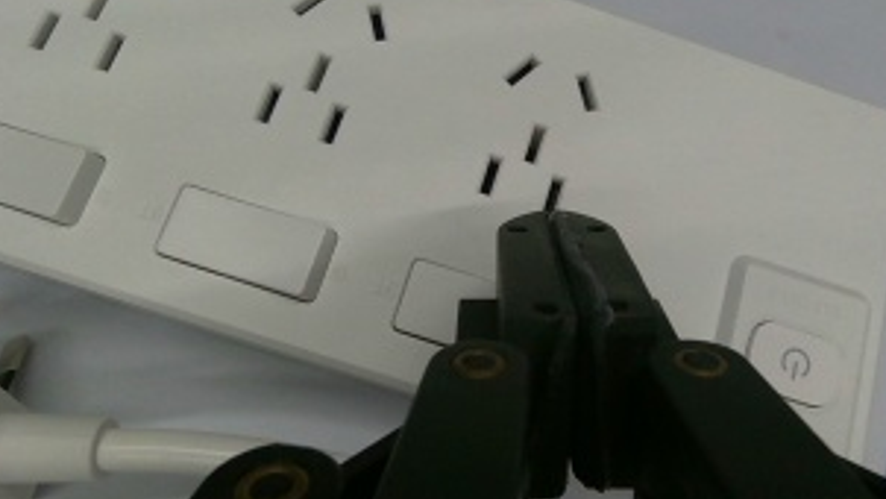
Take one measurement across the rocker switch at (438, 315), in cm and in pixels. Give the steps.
Real span ≈ 1.4 cm
Opposite edges: (430, 342), (454, 269)
Apparent span = √((454 − 430)² + (342 − 269)²) = 77 px
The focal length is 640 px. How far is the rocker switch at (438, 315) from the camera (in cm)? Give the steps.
Depth = focal length × real span ÷ apparent span = 640 × 1.4 ÷ 77 = 11.6 cm
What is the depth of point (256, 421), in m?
0.131
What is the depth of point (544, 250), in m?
0.092
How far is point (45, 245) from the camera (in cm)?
11.0
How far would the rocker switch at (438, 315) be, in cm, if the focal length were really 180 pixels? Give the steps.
Depth = focal length × real span ÷ apparent span = 180 × 1.4 ÷ 77 = 3.3 cm
